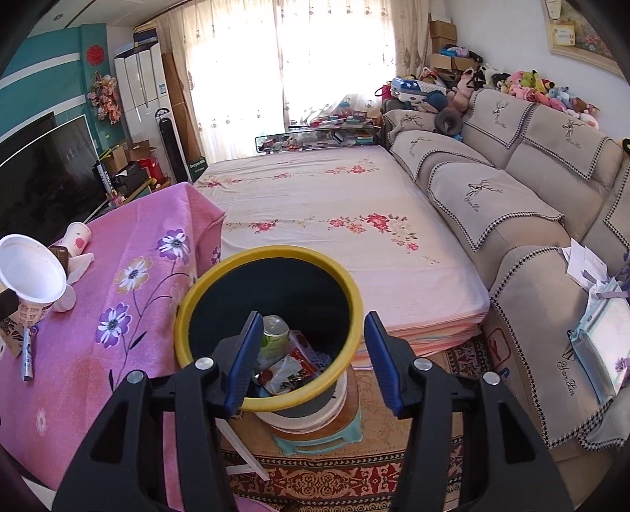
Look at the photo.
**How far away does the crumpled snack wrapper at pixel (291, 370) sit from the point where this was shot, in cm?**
36.0 cm

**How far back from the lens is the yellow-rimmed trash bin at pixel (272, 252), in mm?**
352 mm

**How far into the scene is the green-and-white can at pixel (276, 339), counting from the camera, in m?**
0.362 m

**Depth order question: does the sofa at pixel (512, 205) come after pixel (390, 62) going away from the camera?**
no

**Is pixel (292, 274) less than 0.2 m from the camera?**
no

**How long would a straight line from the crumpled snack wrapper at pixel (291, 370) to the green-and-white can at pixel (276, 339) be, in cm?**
5.9 cm

